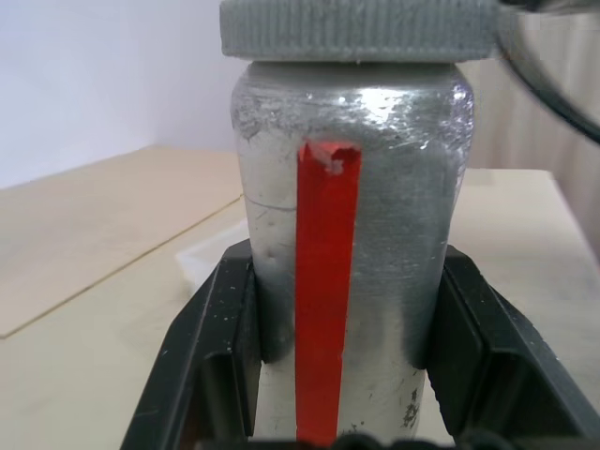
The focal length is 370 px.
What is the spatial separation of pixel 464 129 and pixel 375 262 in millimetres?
27

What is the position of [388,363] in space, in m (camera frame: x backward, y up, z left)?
(-0.075, -0.028, -0.018)

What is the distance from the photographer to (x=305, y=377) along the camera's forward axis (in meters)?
0.07

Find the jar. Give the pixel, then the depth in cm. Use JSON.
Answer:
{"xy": [348, 234], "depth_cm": 5.9}

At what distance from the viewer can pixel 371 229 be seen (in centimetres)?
6.2

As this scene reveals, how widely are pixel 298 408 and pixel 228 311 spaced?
26 mm

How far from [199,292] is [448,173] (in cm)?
5.1

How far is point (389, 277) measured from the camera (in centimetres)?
6.6

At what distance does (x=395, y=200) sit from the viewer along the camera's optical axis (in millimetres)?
60

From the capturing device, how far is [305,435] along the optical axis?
7.7 centimetres

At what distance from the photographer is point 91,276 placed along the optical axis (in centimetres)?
32.2

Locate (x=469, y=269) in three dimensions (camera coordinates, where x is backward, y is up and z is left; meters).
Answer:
(-0.076, -0.009, -0.035)

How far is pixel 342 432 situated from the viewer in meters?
0.08

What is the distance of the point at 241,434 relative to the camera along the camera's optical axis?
0.07 m

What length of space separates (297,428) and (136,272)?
0.29 metres
